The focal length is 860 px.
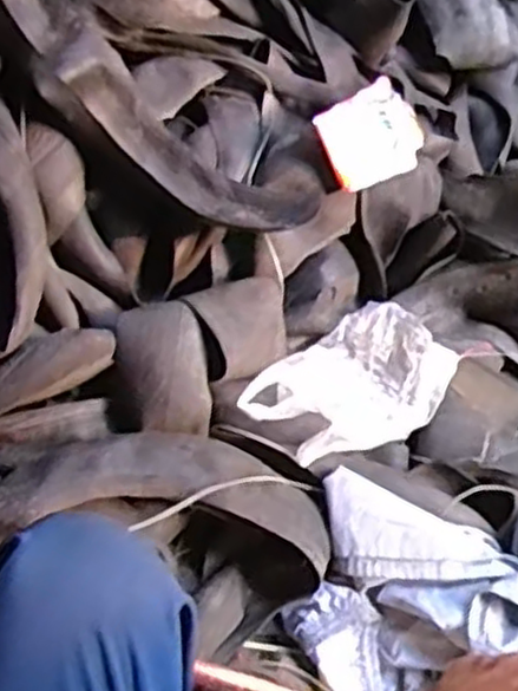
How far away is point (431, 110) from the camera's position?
3.512ft

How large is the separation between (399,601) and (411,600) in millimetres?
12

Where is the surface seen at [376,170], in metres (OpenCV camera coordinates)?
(0.132, -0.197, 0.979)

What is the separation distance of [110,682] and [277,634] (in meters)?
0.469

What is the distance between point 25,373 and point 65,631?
0.448 meters

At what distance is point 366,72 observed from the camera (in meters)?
1.038

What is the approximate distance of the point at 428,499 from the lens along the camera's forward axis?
35.89 inches

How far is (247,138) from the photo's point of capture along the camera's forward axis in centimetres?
99.6

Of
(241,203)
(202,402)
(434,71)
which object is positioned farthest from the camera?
(434,71)

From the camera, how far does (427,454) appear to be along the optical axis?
95.1cm

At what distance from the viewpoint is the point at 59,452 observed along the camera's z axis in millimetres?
815

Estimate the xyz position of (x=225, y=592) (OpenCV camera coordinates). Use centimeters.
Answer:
(-3.4, 24.6, 86.5)

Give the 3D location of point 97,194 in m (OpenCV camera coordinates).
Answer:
(-0.176, -0.165, 0.926)

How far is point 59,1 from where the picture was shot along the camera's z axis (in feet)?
3.023

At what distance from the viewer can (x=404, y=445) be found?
3.257 ft

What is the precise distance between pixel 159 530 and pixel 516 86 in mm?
722

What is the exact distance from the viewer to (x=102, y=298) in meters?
0.928

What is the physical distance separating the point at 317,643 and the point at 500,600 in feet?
0.599

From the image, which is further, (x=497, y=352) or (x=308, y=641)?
(x=497, y=352)

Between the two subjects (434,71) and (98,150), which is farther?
(434,71)

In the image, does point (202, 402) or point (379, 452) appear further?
point (379, 452)

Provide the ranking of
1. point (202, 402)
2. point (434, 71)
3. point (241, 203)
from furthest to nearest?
point (434, 71) → point (241, 203) → point (202, 402)

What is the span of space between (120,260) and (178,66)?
0.241 metres
